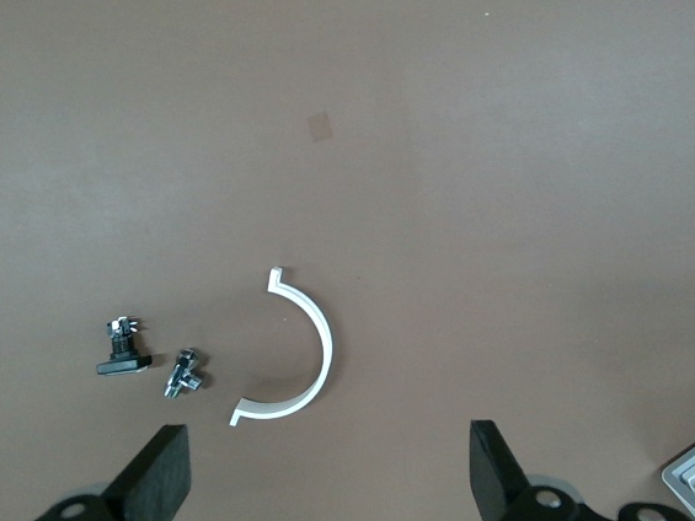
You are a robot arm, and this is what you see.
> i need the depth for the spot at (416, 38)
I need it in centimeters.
approx. 51 cm
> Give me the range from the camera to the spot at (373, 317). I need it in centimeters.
approx. 55 cm
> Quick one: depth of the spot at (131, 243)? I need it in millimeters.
approx. 563 mm
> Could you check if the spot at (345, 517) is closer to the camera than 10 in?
no
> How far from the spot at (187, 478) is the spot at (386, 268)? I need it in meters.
approx. 0.40 m
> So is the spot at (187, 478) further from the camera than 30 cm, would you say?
no
